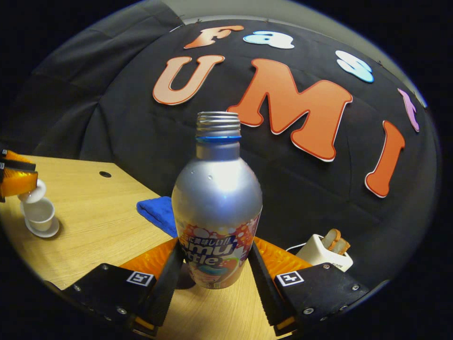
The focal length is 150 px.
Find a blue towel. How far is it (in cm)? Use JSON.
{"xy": [153, 208], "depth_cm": 39.8}
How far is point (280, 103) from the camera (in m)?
0.382
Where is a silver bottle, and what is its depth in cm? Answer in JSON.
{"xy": [216, 196], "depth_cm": 8.2}
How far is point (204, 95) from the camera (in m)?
0.466
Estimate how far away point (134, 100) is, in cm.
56.8
